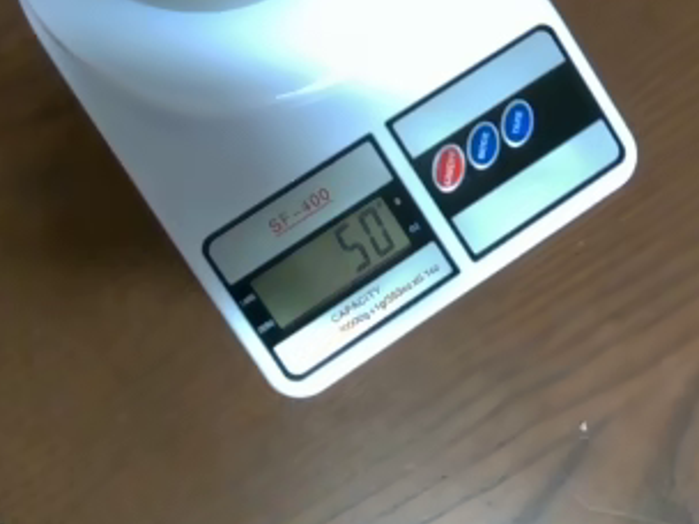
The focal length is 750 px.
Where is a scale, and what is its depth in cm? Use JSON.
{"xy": [364, 129], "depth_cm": 24.8}
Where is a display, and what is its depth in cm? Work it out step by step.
Location: (364, 240)
Opposite edges: (265, 303), (397, 219)
Span in pixels = √((397 - 265)² + (303 - 219)²) = 156 px
True span ≈ 5.2 cm
Depth = focal length · true span / span in pixels = 750 · 5.2 / 156 = 25.0 cm
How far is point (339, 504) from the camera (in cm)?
25.7
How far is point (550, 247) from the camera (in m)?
0.271
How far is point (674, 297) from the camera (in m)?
0.273
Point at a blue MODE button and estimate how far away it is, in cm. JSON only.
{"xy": [518, 120], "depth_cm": 25.5}
